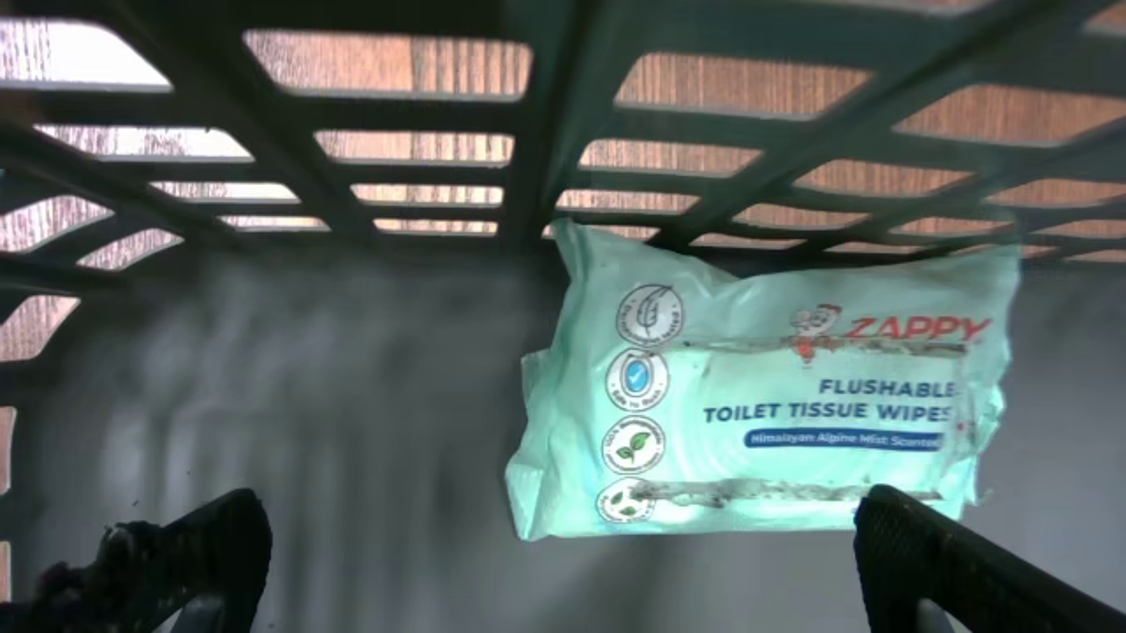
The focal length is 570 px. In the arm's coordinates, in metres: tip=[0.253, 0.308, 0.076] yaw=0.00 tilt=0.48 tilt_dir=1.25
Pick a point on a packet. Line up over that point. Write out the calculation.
Packet: pixel (736, 398)
Where the gripper would land: (535, 458)
Gap right in the picture ≈ 0.044 m
Gap up in the picture ≈ 0.015 m
Picture right, in the arm's axes = (cos(yaw), sin(yaw)) = (cos(0.00), sin(0.00)) = (1.000, 0.000)
Picture up, in the arm's axes = (-sin(yaw), cos(yaw)) = (0.000, 1.000)
Move = gap right · picture right + gap up · picture up = 0.044 · (1.000, 0.000) + 0.015 · (0.000, 1.000) = (0.044, 0.015) m
New position = tip + move = (0.253, 0.308) + (0.044, 0.015) = (0.297, 0.323) m
Length of the move = √(0.044² + 0.015²) = 0.046 m
Lined up before moving (within 0.02 m)? 0.046 ≥ 0.02, so no
